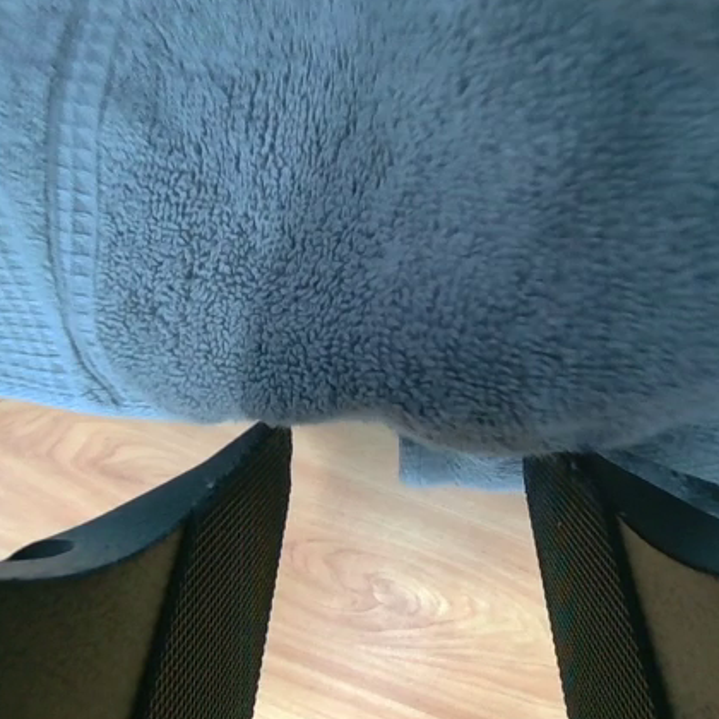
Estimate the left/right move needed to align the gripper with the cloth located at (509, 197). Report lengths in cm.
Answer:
Right: 1.6 cm
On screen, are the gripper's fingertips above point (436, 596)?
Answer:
Yes
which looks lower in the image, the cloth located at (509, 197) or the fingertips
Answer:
The fingertips
